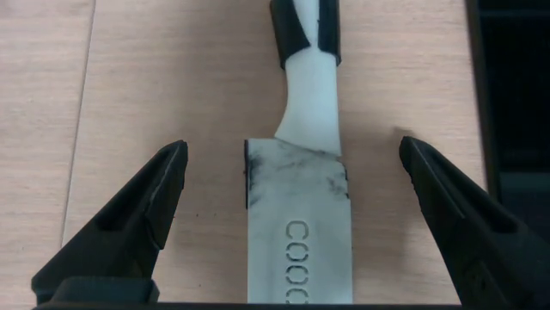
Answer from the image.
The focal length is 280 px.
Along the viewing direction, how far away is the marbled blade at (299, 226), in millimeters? 128 millimeters
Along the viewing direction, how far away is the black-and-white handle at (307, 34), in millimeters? 143 millimeters
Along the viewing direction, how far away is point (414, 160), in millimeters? 119 millimeters
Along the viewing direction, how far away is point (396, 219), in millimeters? 141 millimeters
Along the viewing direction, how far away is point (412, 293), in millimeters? 134 millimeters
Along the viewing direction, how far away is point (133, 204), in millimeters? 90 millimeters
